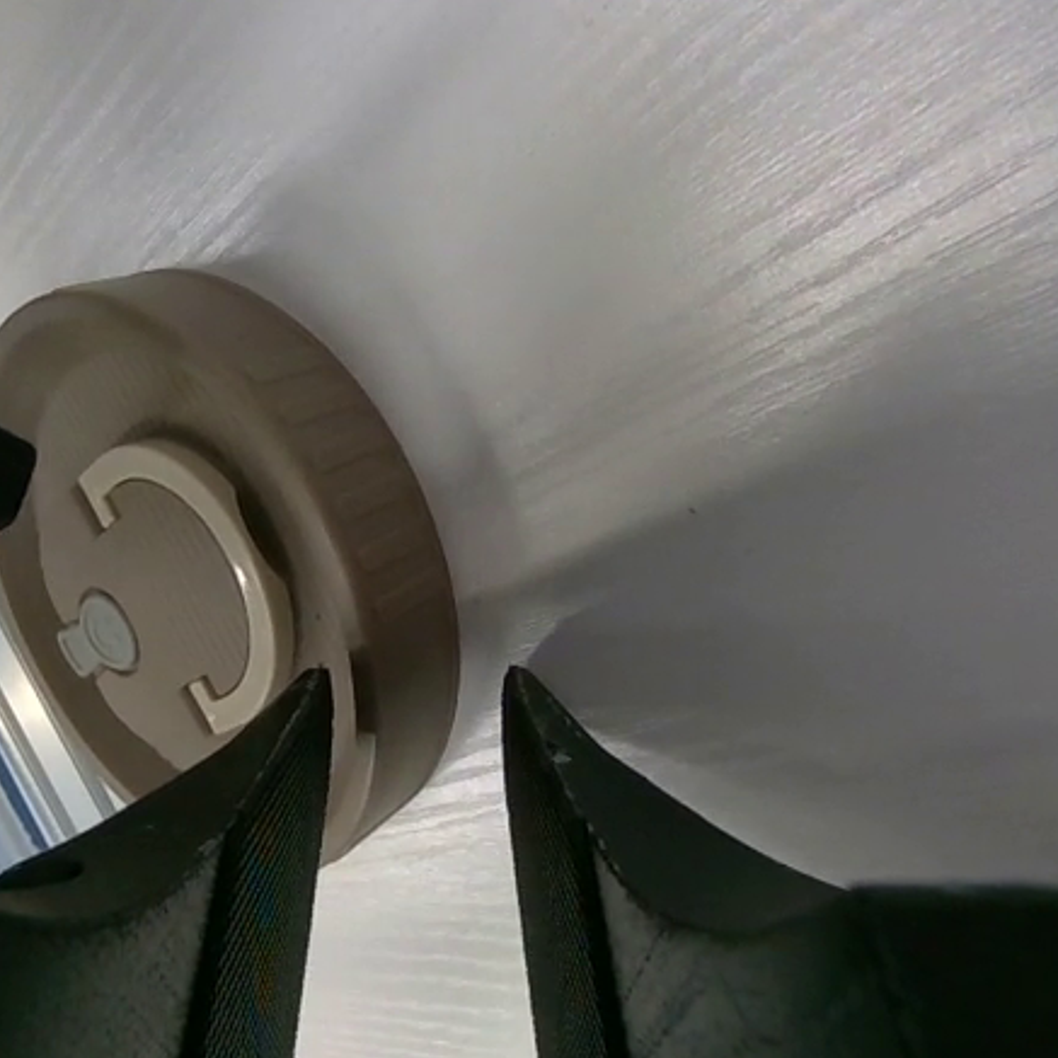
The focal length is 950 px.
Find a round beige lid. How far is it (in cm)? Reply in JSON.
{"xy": [226, 533], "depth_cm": 15.4}
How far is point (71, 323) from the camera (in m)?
0.159
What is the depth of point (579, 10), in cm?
10.7
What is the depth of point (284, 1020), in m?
0.096
